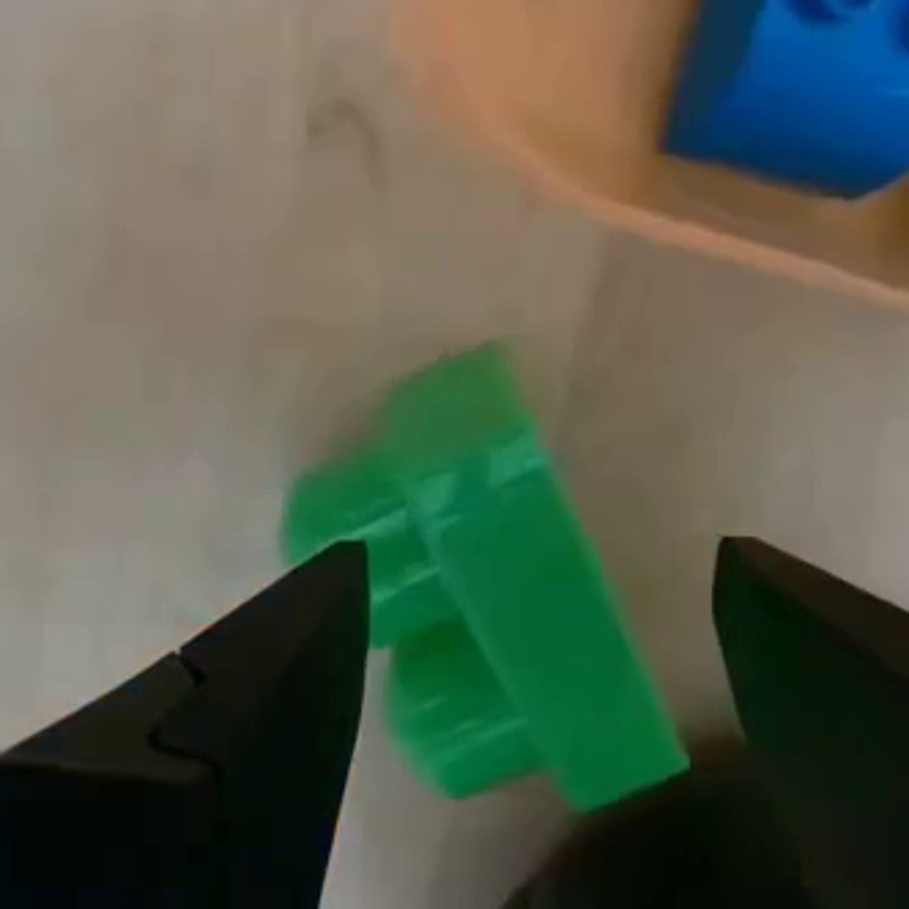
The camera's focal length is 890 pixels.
(1) Check the distance from my fingertips to the orange tray seen at (x=778, y=225). A rough figure will do.
Solution: Roughly 7cm
